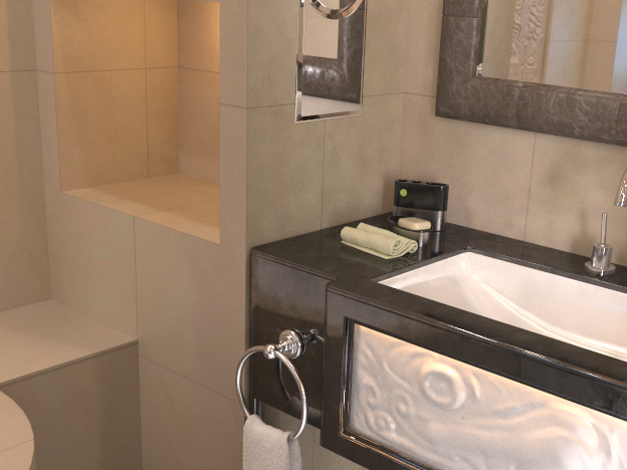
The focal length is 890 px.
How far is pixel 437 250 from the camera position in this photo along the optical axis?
6.05 ft

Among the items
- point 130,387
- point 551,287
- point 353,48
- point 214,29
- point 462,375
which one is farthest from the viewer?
point 214,29

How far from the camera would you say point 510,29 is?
72.9 inches

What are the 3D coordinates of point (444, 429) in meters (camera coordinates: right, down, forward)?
(0.23, 0.33, 1.51)

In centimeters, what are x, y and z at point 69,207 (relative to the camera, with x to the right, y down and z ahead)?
(-61, -7, 225)

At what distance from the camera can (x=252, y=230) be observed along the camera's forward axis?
1.82 metres

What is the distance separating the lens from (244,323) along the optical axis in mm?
1868

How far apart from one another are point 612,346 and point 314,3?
896 mm

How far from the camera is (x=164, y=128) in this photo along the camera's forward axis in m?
2.47

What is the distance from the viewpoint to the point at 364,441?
1.63 m

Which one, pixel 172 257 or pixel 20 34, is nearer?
pixel 172 257

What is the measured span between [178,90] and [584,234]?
119cm

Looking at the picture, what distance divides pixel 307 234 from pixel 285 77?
34 centimetres

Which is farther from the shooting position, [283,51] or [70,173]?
[70,173]

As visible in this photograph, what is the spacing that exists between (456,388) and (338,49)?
79cm

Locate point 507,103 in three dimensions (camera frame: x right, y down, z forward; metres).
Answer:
(0.41, -0.27, 1.86)

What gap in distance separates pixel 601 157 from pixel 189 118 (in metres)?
1.15

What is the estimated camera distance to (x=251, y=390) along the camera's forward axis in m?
1.89

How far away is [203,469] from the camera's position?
2.07 m

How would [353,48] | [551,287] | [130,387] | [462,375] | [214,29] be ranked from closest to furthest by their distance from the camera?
[462,375] → [551,287] → [353,48] → [130,387] → [214,29]

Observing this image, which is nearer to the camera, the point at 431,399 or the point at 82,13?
the point at 431,399

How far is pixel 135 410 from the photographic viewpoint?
7.21 feet

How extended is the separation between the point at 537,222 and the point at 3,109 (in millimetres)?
1294
